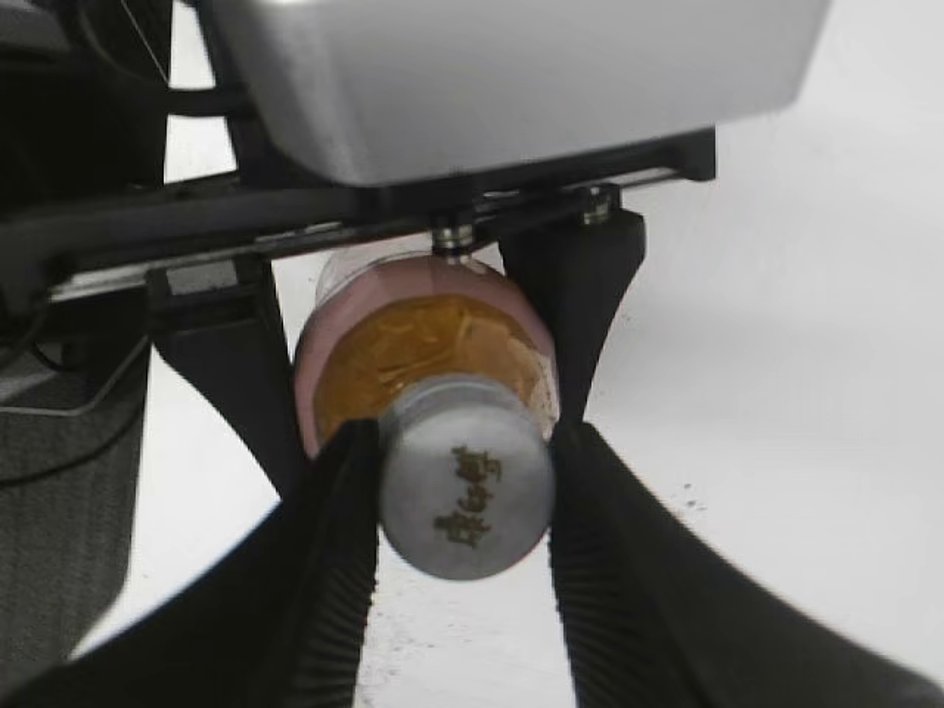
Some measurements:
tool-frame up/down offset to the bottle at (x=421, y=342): up: 11 millimeters
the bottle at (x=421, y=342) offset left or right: left: 9 millimeters
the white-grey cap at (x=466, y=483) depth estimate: 110 millimeters
